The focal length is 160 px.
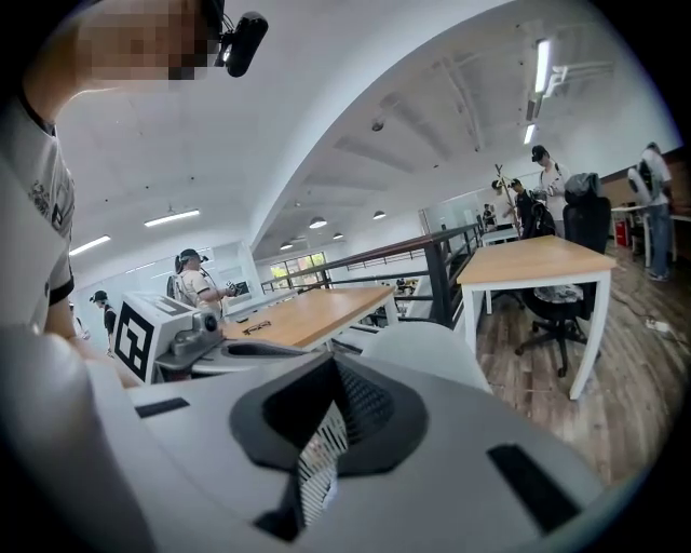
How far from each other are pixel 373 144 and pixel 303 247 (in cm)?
467.6

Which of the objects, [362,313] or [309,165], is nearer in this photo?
[362,313]

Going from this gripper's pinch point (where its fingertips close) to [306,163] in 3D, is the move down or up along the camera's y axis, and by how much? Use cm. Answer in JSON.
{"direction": "up", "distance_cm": 128.0}

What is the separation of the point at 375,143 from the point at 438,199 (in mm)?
3477

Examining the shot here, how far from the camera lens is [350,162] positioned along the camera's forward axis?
408.2 cm

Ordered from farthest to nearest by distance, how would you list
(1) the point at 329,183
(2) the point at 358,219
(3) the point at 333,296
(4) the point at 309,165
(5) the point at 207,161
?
(2) the point at 358,219 → (1) the point at 329,183 → (5) the point at 207,161 → (4) the point at 309,165 → (3) the point at 333,296

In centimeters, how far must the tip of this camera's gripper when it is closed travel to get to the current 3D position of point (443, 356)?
33.3

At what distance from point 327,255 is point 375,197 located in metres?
3.382

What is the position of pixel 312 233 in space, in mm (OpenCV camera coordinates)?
(-1177, -1851, 7002)

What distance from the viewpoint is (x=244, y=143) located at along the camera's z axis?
7.516 ft

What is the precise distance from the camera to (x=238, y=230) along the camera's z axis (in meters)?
4.093

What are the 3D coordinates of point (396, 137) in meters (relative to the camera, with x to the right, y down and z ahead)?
(1.453, -3.499, 3.279)

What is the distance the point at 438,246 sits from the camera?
0.957 meters

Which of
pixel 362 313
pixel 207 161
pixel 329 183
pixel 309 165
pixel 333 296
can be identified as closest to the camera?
pixel 362 313

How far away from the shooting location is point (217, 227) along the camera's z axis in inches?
147.66

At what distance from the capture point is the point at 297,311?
1010 mm

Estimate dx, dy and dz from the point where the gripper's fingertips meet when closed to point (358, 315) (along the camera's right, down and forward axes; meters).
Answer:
(0.099, 0.135, 0.645)

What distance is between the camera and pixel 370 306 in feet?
2.644

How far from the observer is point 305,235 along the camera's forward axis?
22.451 feet

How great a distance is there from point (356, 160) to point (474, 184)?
4.289 meters

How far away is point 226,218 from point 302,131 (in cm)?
372.6

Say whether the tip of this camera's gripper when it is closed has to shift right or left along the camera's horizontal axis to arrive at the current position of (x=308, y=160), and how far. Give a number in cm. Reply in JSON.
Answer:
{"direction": "left", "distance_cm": 32.2}

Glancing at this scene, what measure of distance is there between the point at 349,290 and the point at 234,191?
436.8cm

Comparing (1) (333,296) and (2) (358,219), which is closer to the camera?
(1) (333,296)

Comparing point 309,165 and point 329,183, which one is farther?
point 329,183

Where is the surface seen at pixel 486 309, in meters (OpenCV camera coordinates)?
(1.631, 0.372, 1.433)

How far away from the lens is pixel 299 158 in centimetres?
154.3
